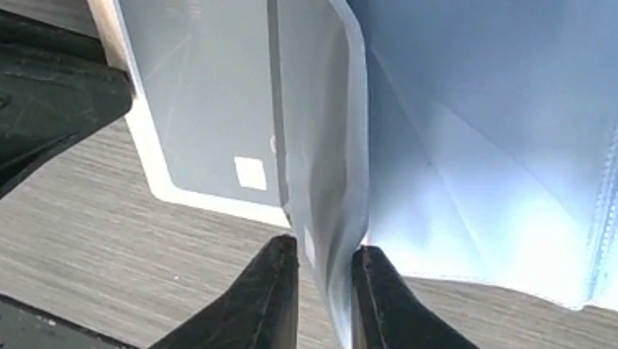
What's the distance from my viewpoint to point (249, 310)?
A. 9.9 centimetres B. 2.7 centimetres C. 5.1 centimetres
A

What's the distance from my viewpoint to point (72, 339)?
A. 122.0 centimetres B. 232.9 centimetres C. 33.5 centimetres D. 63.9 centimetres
C

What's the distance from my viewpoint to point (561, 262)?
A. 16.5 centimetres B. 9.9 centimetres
A

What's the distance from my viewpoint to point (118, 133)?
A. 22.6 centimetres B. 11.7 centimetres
A

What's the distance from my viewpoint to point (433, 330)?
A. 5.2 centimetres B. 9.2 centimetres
B

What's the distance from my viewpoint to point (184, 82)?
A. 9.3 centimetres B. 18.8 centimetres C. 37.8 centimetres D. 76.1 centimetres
B

